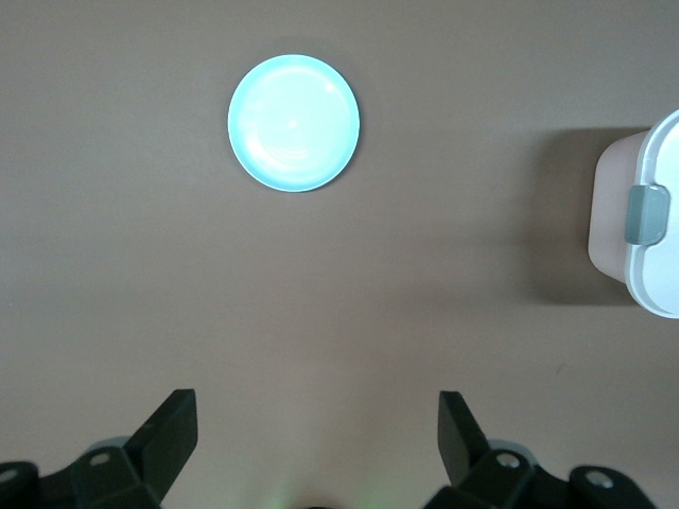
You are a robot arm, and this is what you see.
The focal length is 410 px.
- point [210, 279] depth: 63.8 centimeters
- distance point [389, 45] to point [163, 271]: 47.3 centimeters
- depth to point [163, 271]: 63.9 centimeters
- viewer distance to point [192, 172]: 61.0 centimeters
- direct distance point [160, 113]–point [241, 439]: 53.0 centimeters
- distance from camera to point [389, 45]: 56.7 centimeters
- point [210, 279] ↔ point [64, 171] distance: 27.4 centimeters
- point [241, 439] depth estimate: 68.4 centimeters
